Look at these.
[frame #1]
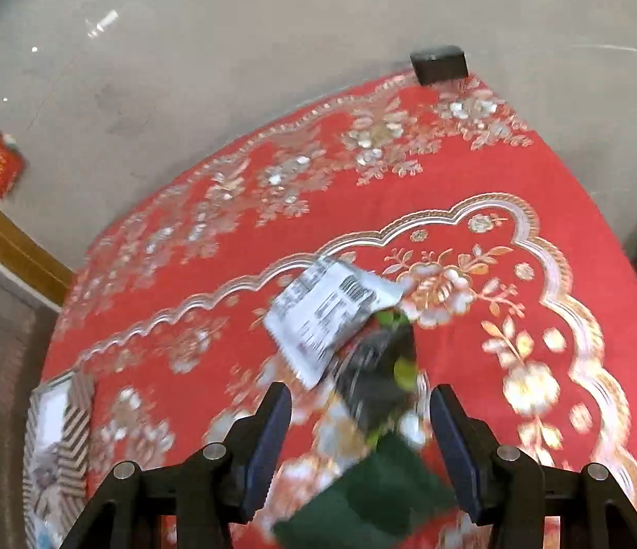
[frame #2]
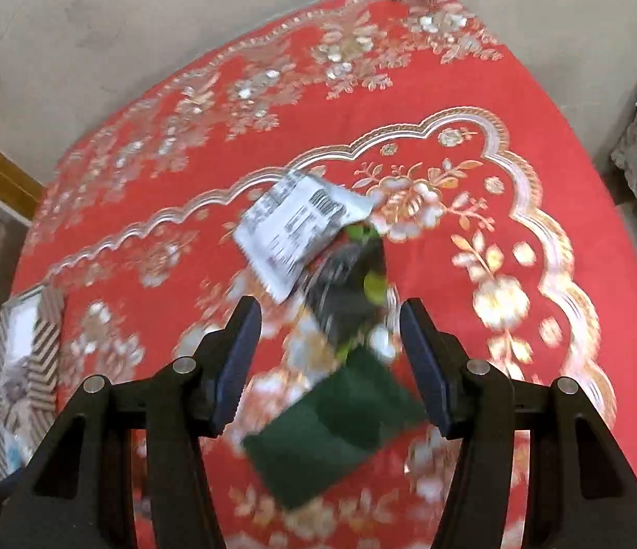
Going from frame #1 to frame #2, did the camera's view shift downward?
yes

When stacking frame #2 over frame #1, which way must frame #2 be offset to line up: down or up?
down

